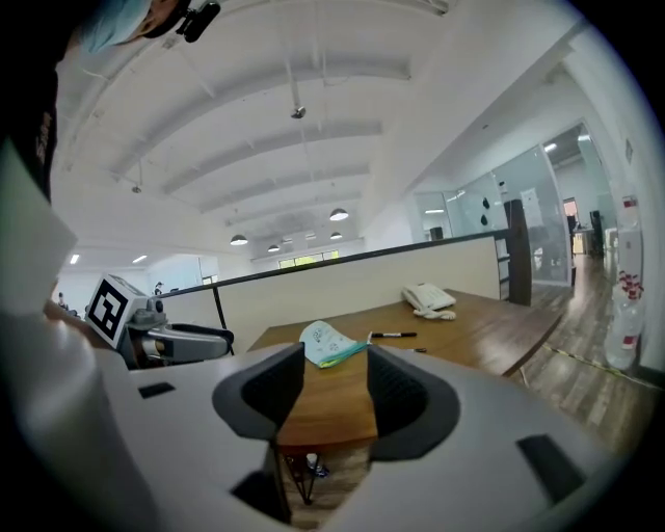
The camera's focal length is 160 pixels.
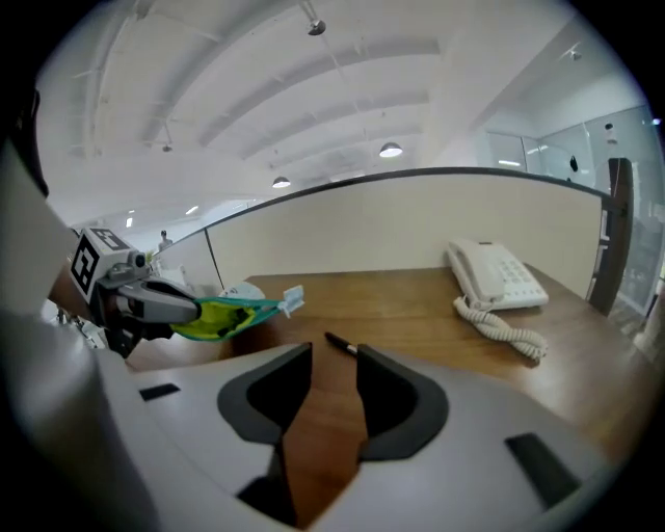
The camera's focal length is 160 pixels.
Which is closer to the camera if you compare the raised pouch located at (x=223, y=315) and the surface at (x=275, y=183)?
The raised pouch located at (x=223, y=315).

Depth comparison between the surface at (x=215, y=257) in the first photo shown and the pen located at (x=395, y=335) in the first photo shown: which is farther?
The surface at (x=215, y=257) in the first photo shown is further.

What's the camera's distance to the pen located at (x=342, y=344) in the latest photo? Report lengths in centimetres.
The camera is 20 cm from the pen located at (x=342, y=344) in the latest photo.

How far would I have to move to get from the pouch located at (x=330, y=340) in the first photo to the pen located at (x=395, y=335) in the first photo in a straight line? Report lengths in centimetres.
It's about 20 cm.

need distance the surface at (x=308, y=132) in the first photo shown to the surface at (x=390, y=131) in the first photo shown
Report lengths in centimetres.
~173 cm

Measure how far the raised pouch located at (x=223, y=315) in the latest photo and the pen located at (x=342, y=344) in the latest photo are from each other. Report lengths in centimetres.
I get 16 cm.

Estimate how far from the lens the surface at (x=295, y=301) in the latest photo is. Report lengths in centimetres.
Roughly 20 cm from the viewpoint.

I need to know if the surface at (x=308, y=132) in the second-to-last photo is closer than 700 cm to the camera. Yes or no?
Yes.

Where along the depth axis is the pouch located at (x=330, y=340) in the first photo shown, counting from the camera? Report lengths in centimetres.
That's 46 cm.

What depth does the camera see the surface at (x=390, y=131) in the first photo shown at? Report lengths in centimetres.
259 cm from the camera.

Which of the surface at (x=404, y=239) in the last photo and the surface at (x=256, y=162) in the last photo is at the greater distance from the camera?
Probably the surface at (x=256, y=162) in the last photo.

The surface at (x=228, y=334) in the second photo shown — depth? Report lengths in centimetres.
Looks like 17 cm.

